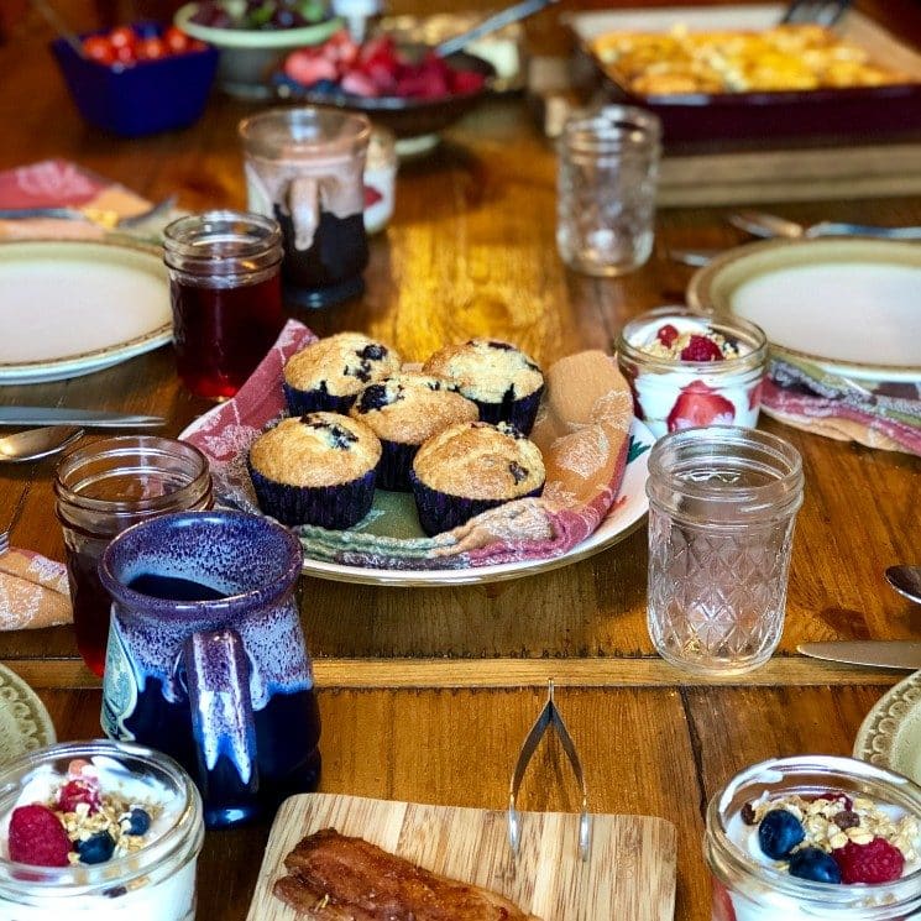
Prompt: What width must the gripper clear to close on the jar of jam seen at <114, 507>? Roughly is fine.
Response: About 74 millimeters

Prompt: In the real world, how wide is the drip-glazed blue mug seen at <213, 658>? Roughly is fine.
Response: About 88 millimeters

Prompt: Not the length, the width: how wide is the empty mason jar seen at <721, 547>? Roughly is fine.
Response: About 70 millimeters

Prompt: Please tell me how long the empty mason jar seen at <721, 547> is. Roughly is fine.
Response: About 121 millimeters

